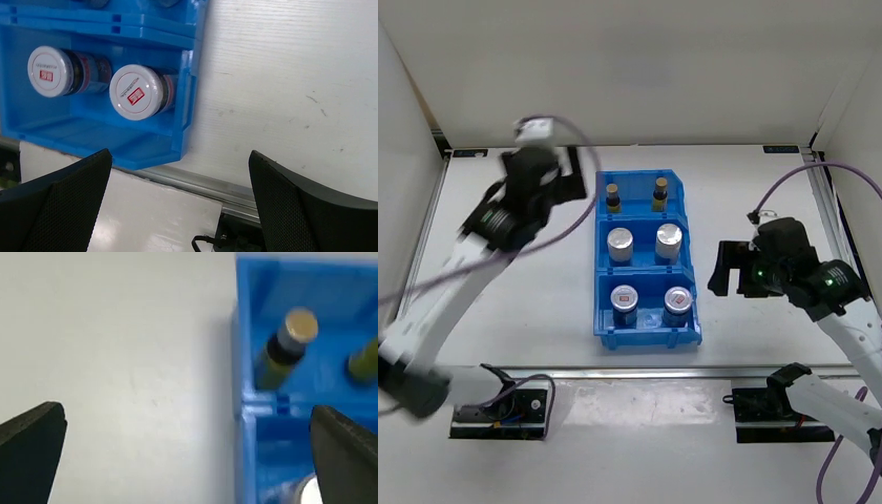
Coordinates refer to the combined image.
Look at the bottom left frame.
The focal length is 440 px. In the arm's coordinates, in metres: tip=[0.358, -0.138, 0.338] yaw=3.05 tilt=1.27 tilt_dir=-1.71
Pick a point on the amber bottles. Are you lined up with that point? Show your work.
Amber bottles: pixel (286, 346)
Spot straight below the gripper: (152, 499)
Error right in the picture: about 0.104 m
Error up in the picture: about 0.115 m
Picture right, in the arm's axes = (cos(yaw), sin(yaw)) = (cos(3.05), sin(3.05)) = (-0.996, 0.091)
Picture up, in the arm's axes = (-sin(yaw), cos(yaw)) = (-0.091, -0.996)
Move = error right * picture right + error up * picture up = 0.104 * (-0.996, 0.091) + 0.115 * (-0.091, -0.996) = (-0.114, -0.105) m
Target = tip + move = (0.358, -0.138) + (-0.114, -0.105) = (0.244, -0.243) m
Length of the move = sqrt((-0.114)^2 + (-0.105)^2) = 0.155 m
Lined up (within 0.02 m)? 0.155 >= 0.02, so no
